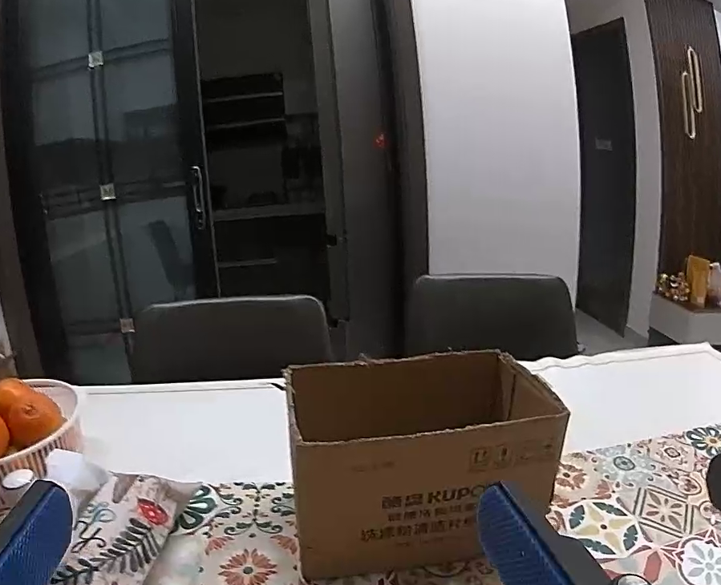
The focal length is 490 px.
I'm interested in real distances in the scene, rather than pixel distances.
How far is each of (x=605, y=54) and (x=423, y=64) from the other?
2.209 meters

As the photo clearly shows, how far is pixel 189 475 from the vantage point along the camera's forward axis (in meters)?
0.532

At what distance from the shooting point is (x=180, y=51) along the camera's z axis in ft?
4.793

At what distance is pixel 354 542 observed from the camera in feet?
1.217

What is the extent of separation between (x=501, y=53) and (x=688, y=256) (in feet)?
6.472

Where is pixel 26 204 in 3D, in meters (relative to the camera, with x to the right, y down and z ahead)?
(-1.206, -0.361, 1.500)

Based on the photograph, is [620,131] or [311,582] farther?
[620,131]

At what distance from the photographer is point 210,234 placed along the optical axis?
1.619 m

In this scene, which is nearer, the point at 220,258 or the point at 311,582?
the point at 311,582

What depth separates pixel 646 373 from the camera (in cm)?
78.2

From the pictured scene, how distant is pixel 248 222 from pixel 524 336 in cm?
275.2

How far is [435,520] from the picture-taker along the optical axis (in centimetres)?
37.7

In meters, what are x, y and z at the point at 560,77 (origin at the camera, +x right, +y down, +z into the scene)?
(0.729, -0.764, 1.533)

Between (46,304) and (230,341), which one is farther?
(46,304)

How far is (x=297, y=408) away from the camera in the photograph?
484mm

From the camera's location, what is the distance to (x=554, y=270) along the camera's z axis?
5.588ft

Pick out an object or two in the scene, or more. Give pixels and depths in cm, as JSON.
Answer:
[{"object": "floral fabric pouch", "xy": [119, 545], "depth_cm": 34.2}]

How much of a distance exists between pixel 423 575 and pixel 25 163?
1.826 metres
